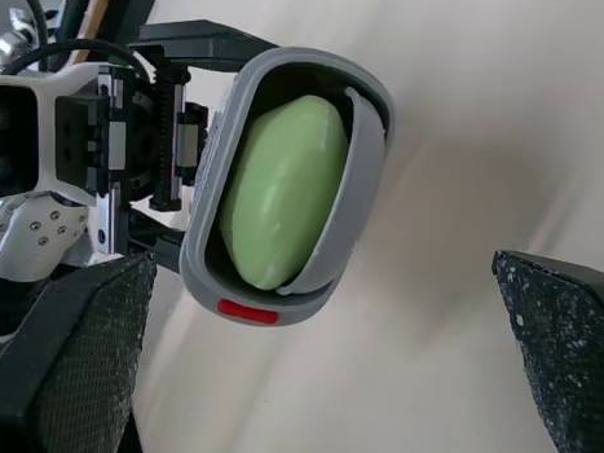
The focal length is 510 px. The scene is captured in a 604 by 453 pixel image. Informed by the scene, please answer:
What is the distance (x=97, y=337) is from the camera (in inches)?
2.73

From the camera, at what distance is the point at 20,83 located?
0.19m

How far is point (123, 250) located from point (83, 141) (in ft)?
0.15

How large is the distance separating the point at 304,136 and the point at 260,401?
16.2cm

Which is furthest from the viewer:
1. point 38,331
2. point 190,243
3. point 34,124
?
point 34,124

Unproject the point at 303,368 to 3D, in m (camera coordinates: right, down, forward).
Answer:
(0.000, 0.062, 0.220)

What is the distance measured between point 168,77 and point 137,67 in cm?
2.8

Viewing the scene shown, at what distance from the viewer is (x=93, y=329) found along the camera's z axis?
0.07 metres

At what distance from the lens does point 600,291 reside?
0.242 ft

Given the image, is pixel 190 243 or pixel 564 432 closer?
pixel 564 432

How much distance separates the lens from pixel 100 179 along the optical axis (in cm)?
19.6

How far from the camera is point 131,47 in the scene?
0.720 feet

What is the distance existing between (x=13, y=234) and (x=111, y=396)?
26.4 cm

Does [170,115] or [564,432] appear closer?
[564,432]

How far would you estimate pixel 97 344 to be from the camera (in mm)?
69

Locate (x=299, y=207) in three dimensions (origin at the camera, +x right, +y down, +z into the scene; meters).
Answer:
(-0.001, -0.004, 0.117)

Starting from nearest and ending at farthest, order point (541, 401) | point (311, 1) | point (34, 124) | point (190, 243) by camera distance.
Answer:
point (541, 401) < point (190, 243) < point (34, 124) < point (311, 1)

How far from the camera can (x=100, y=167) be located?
19.6 centimetres

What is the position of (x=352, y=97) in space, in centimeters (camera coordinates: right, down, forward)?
(1.3, -3.2, 12.8)

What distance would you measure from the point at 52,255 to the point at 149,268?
0.26m

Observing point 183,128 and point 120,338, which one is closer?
point 120,338

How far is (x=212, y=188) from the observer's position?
5.09 inches

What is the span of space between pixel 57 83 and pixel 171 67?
0.05 meters
